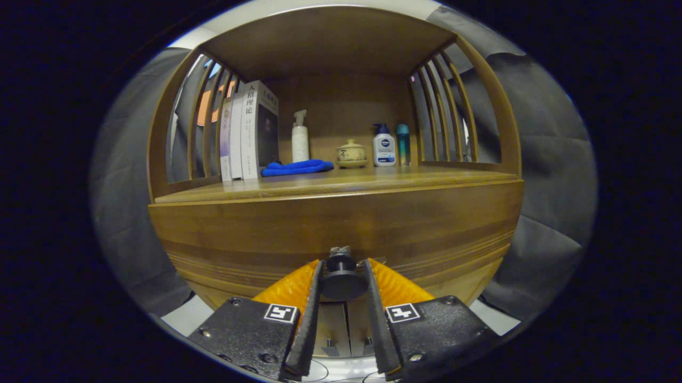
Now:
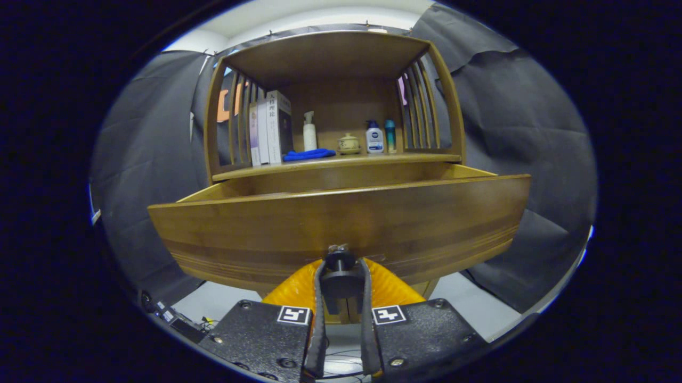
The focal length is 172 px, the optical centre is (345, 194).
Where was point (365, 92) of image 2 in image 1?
[372, 89]
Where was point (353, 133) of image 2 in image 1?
[357, 140]
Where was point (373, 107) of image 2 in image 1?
[382, 108]
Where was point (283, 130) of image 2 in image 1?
[264, 133]
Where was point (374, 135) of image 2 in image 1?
[384, 143]
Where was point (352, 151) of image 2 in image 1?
[356, 164]
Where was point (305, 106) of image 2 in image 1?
[296, 104]
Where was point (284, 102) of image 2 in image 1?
[269, 97]
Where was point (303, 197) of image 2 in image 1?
moved
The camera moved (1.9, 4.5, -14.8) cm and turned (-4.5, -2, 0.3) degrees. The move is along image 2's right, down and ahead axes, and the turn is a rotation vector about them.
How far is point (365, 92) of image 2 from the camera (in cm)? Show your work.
Same point in image 1: (372, 89)
Lens distortion: too large to triangulate
Depth ~ 54.5 cm
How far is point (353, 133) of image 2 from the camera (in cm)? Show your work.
Same point in image 1: (357, 140)
Lens distortion: too large to triangulate
Depth ~ 59.8 cm
